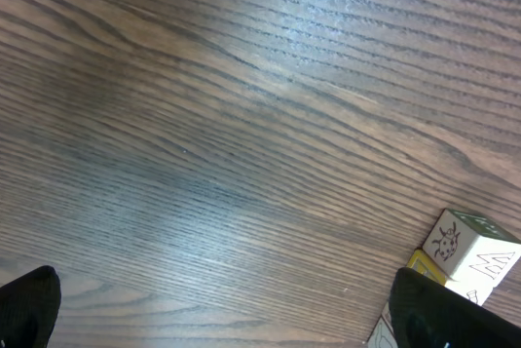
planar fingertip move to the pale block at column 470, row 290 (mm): right by 144 and down by 67
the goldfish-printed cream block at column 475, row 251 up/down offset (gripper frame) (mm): down by 39
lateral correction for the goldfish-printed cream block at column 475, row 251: right
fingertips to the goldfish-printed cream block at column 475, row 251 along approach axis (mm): 62
